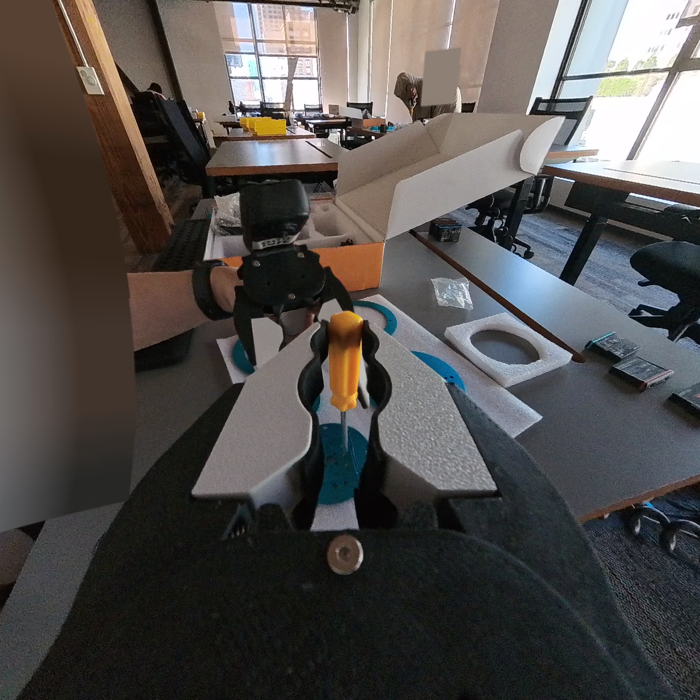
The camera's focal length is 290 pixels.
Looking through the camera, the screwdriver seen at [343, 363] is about 147 mm away.
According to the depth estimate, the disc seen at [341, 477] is 261 mm from the camera.
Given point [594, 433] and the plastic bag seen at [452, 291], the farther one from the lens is the plastic bag seen at [452, 291].
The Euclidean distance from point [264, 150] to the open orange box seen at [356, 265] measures 1696 mm.
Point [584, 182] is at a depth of 1143 mm.
